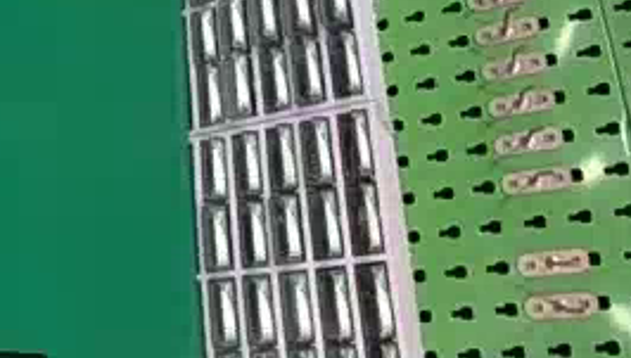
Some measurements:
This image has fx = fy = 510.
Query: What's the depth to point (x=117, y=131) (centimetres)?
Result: approximately 48.4 centimeters
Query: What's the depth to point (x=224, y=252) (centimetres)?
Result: approximately 56.8 centimeters
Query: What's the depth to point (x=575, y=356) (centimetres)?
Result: approximately 59.9 centimeters
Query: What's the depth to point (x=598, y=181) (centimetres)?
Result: approximately 61.5 centimeters
